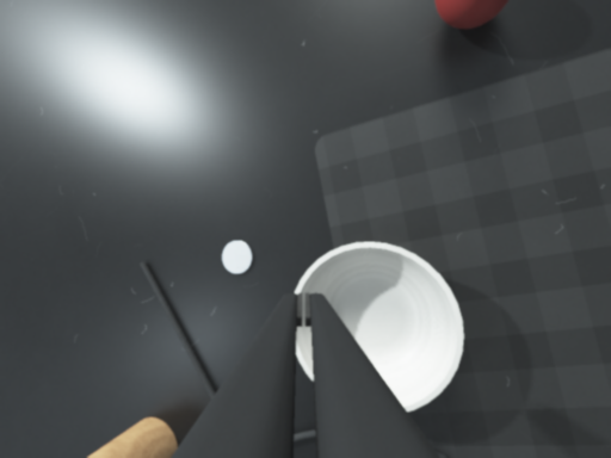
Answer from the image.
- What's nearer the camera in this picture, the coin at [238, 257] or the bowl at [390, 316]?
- the bowl
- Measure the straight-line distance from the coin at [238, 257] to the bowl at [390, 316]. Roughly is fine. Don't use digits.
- twelve centimetres
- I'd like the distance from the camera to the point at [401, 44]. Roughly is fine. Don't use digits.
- twenty-one centimetres
